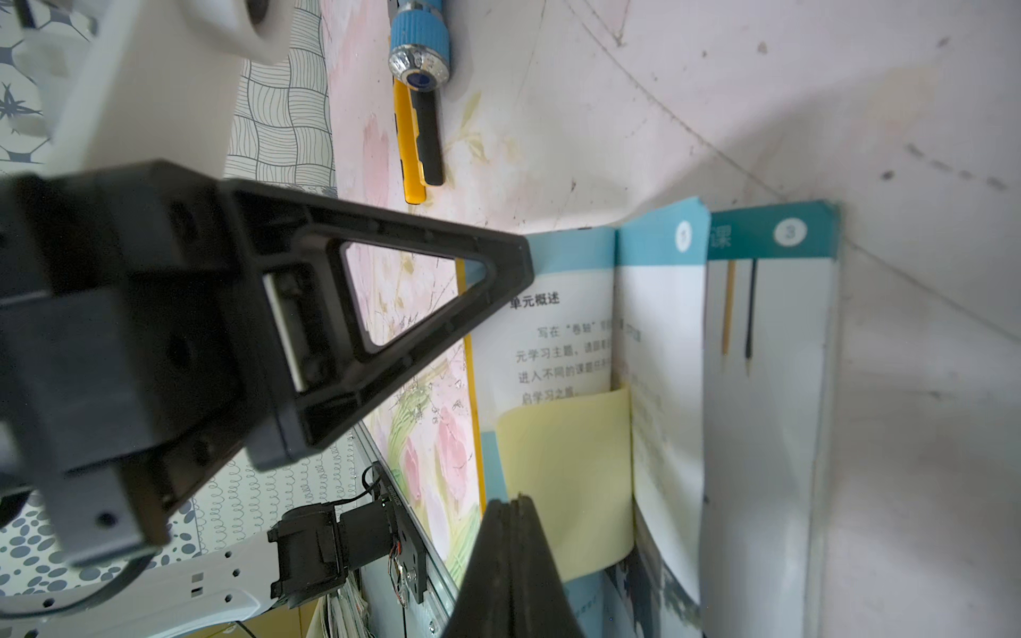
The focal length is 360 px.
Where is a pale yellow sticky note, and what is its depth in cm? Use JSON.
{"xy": [561, 442], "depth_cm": 12.2}
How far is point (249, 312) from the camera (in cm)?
9.1
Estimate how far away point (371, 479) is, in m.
0.59
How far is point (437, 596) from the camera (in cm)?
37.3
